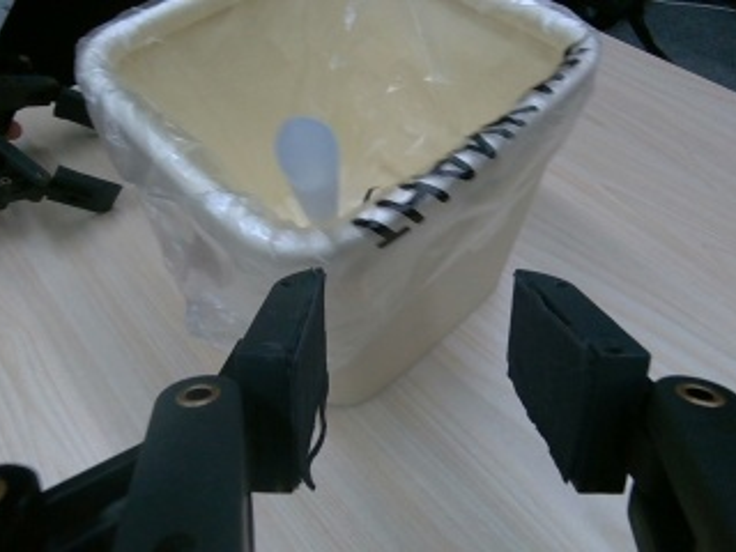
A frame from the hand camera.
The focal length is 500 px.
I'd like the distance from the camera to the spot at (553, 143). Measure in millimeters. 179 millimeters
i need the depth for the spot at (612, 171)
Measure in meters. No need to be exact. 0.35 meters
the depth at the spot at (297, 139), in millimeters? 303 millimeters
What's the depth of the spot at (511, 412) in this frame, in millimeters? 256 millimeters
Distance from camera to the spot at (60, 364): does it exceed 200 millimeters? Yes
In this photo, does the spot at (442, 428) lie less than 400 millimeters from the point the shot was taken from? Yes
